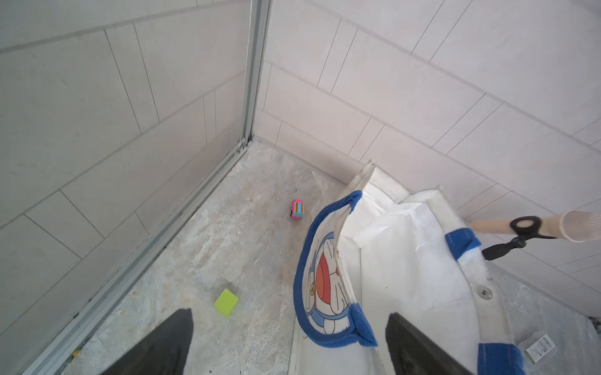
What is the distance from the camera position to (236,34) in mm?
405

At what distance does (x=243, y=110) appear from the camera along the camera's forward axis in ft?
1.846

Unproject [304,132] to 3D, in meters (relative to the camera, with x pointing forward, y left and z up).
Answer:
(0.603, -0.029, 0.165)

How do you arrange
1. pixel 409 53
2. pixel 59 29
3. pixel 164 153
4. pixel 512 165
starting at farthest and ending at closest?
pixel 512 165, pixel 409 53, pixel 164 153, pixel 59 29

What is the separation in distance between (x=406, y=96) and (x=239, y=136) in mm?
435

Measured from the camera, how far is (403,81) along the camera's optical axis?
1.482 ft

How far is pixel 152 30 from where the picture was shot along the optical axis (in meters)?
0.253

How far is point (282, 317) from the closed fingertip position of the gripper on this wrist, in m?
0.332

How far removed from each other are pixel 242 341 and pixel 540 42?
26.67 inches

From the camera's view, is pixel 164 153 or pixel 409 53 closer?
pixel 164 153

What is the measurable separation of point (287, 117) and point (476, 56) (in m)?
0.412

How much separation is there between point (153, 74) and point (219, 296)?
32.4 cm

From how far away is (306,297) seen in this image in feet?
0.920

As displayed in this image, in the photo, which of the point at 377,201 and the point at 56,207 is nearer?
the point at 56,207

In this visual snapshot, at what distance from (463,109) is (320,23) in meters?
0.348

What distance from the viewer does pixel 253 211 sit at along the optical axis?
494 millimetres

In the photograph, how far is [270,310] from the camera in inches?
15.21

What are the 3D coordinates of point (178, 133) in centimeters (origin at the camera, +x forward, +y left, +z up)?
(37.8, 20.8, 10.2)

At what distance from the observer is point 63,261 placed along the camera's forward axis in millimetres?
270

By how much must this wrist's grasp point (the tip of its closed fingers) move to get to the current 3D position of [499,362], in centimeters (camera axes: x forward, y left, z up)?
(12.9, -22.0, -11.9)

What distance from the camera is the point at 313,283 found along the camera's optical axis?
27.3 cm

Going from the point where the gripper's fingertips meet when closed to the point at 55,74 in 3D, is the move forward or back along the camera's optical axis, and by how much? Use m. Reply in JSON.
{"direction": "forward", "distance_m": 0.092}

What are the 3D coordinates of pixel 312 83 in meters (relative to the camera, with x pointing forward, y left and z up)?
(0.524, -0.047, 0.257)

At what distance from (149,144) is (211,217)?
18.4 cm

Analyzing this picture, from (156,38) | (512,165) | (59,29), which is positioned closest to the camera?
(59,29)

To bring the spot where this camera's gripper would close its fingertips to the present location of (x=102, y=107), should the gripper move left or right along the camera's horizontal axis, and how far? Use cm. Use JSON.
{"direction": "left", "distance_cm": 21.6}

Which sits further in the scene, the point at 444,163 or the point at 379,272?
the point at 444,163
